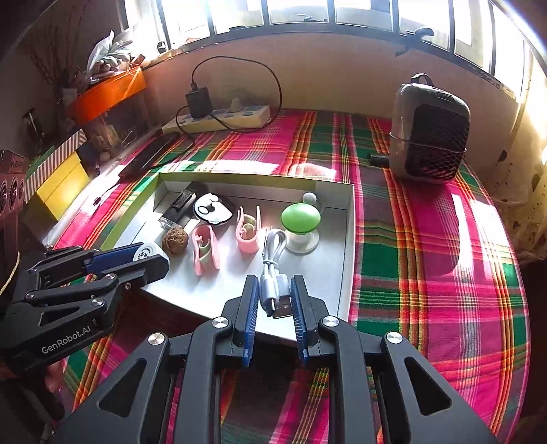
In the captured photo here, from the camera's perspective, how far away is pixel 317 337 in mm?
72

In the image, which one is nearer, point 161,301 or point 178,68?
point 161,301

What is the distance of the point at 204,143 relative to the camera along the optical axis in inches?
14.32

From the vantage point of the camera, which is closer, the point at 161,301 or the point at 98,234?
the point at 161,301

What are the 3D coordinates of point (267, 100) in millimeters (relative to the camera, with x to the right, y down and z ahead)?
(-10, -310, 439)

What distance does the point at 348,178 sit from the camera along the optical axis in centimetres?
25.1

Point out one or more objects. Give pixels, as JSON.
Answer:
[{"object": "folded white usb cable", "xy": [271, 269]}]

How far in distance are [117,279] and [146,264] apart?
28 millimetres

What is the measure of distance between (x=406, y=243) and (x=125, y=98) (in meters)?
0.649

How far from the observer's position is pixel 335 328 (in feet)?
0.241

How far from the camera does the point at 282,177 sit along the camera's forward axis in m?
0.205

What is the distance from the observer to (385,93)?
34.1 centimetres

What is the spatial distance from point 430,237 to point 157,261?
25.7 cm

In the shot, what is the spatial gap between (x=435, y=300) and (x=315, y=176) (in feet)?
0.649

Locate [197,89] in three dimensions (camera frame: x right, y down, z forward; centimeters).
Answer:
(-16.2, -30.4, 36.5)

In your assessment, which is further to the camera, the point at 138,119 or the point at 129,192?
the point at 138,119

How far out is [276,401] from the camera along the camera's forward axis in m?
0.111

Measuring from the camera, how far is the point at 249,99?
44.5cm
